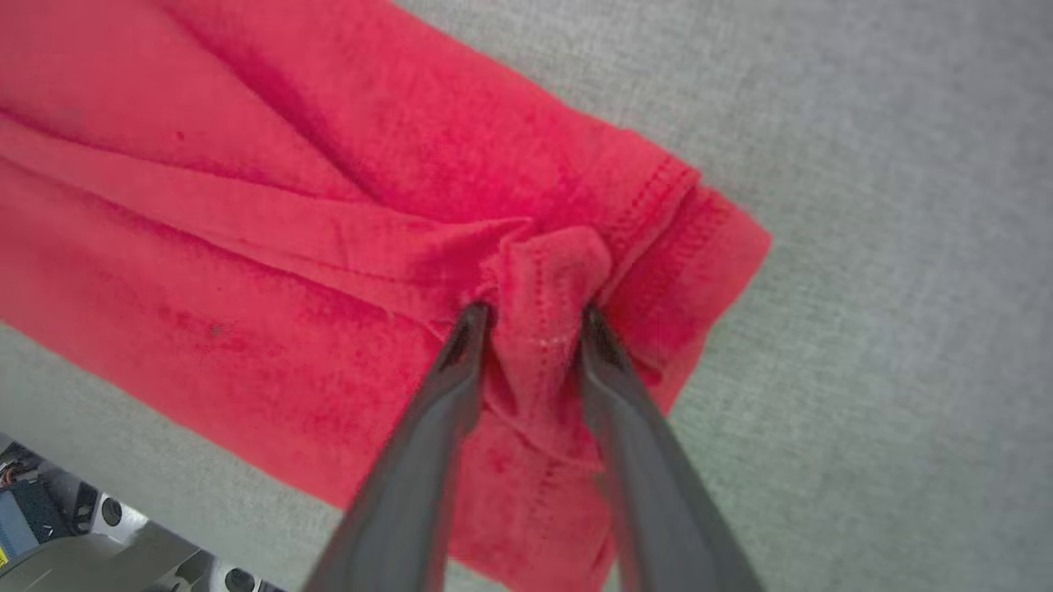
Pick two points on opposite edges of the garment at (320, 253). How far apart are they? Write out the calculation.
True size ≈ 13.9 cm
Edges: (225, 447), (432, 27)
Size in the image = √((432 − 225)² + (447 − 27)²) = 468 px
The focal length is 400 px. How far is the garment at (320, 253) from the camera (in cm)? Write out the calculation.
Depth = focal length × true size / size in the image = 400 × 13.9 / 468 = 11.9 cm
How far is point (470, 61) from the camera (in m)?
0.104
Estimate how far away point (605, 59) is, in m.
0.097
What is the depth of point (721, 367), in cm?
10.2
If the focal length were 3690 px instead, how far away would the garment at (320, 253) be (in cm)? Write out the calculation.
Depth = focal length × true size / size in the image = 3690 × 13.9 / 468 = 109.6 cm
